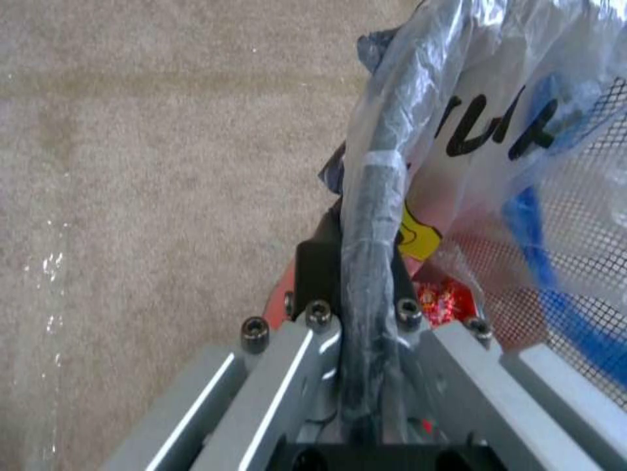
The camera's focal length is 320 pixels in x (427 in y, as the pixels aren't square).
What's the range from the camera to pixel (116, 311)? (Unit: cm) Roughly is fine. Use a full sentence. Seen from the camera, pixel (116, 311) lies at a depth of 39 centimetres.
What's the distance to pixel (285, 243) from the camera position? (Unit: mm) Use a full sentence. Seen from the camera, pixel (285, 243) lies at a depth of 488 millimetres.
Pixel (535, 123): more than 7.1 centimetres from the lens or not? Yes
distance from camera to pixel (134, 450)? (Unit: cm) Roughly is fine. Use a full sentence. Looking through the camera, pixel (134, 450) is about 6 centimetres away.
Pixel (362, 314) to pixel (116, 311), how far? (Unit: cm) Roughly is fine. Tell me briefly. Straight-line distance, pixel (362, 314) to pixel (116, 311): 40 centimetres.
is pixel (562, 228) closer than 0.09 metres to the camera No
